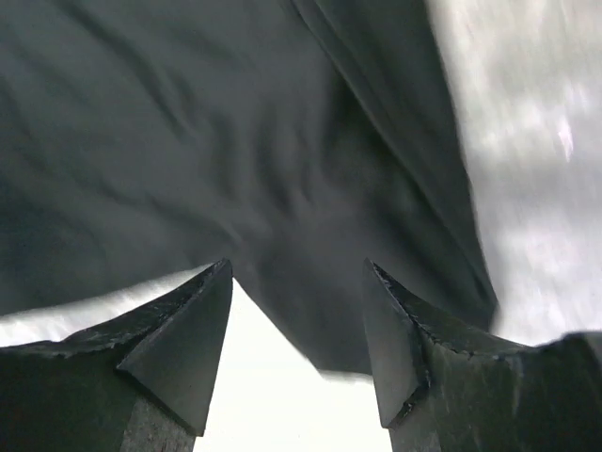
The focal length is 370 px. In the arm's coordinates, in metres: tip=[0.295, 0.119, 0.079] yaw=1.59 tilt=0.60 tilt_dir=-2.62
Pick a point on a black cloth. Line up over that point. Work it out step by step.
Black cloth: pixel (273, 136)
Going straight down, the gripper lands at: (338, 216)
Error right in the image ≈ -0.038 m
Error up in the image ≈ 0.044 m
Image right, in the arm's axes = (cos(yaw), sin(yaw)) = (cos(1.59), sin(1.59)) = (-0.019, 1.000)
Image up, in the arm's axes = (-sin(yaw), cos(yaw)) = (-1.000, -0.019)
Move = error right × image right + error up × image up = -0.038 × (-0.019, 1.000) + 0.044 × (-1.000, -0.019) = (-0.043, -0.039) m
Goal = tip + move = (0.295, 0.119) + (-0.043, -0.039) = (0.252, 0.080) m
Distance to move = √((-0.043)² + (-0.039)²) = 0.058 m
Lined up already (within 0.02 m)? 0.058 ≥ 0.02, so no
